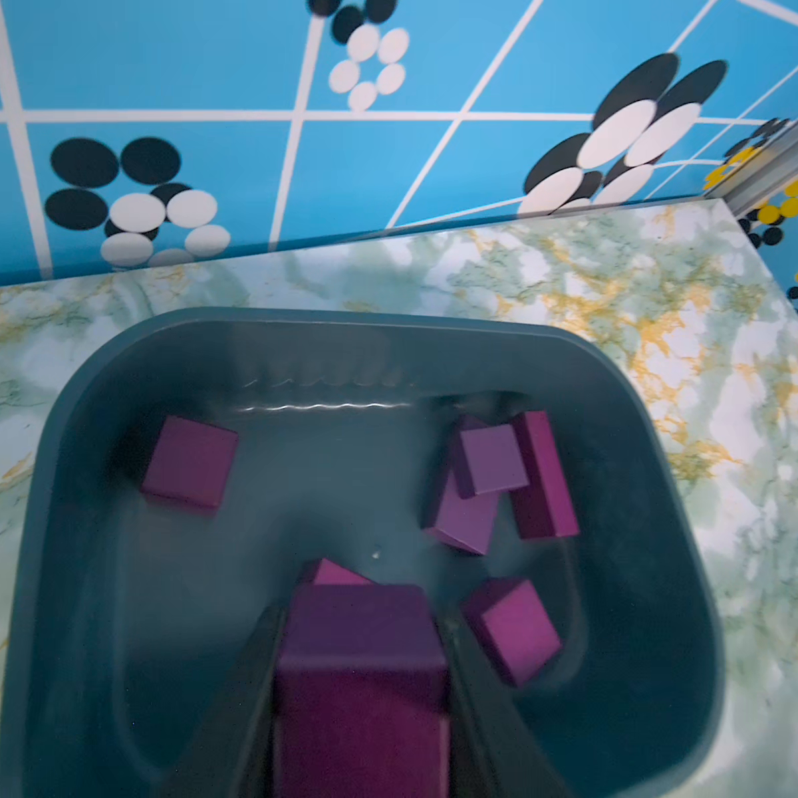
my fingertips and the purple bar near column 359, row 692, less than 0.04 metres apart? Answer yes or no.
Yes.
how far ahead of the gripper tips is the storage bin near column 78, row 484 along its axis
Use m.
Approx. 0.051 metres.
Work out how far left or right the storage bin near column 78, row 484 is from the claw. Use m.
0.088 metres left.
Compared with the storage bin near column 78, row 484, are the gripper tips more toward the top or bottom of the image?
Bottom.
